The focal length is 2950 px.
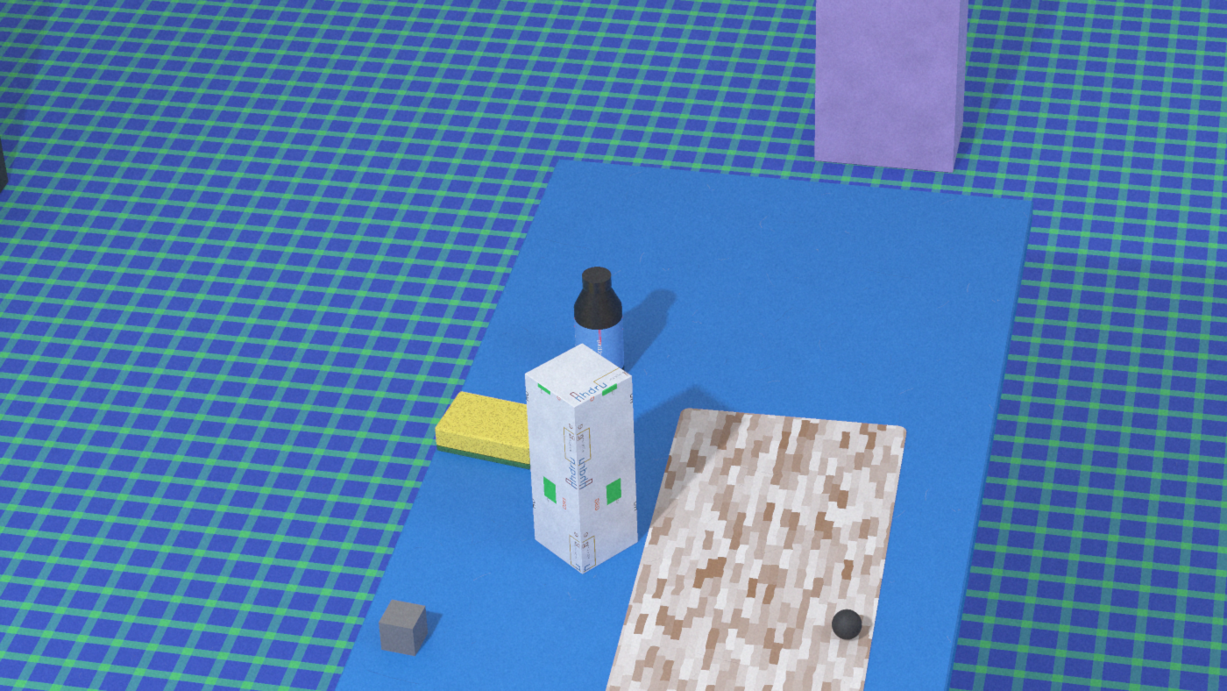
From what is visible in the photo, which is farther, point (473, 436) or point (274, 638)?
point (274, 638)

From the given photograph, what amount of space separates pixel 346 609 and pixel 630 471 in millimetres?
1014

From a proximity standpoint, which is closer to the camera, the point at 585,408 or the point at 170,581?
the point at 585,408

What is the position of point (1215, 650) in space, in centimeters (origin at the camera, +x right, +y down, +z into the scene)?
(73.6, 37.3, 360.9)

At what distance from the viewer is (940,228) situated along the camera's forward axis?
327.3 centimetres

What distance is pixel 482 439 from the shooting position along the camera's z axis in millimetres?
2946

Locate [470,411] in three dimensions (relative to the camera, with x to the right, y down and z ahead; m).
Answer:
(-0.145, 0.067, 2.980)

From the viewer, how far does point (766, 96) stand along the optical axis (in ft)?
15.395

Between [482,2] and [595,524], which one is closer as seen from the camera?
[595,524]

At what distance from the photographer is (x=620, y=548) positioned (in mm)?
2836

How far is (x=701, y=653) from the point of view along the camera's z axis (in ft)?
8.914

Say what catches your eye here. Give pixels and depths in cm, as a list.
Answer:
- ball (847, 624): 270.8 cm
- bottle (599, 316): 300.1 cm

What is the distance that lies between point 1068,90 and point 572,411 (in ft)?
7.111

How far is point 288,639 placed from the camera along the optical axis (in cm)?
367.9

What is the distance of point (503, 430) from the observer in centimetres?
295.4

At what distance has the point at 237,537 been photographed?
3844 millimetres

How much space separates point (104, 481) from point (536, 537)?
1.250 m

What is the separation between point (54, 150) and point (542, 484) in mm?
2048
